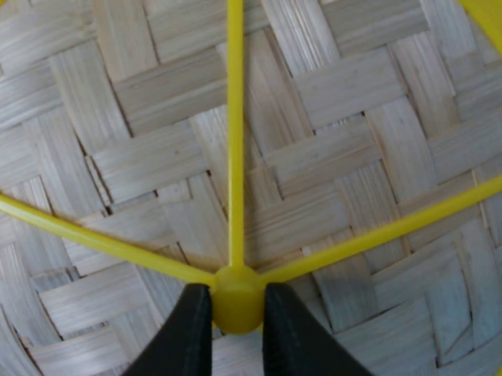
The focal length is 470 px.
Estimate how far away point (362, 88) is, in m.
0.133
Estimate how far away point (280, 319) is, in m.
0.096
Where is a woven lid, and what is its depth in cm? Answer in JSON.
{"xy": [78, 119], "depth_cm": 13.4}
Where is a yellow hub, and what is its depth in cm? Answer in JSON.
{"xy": [237, 291], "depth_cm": 12.1}
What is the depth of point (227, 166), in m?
0.134
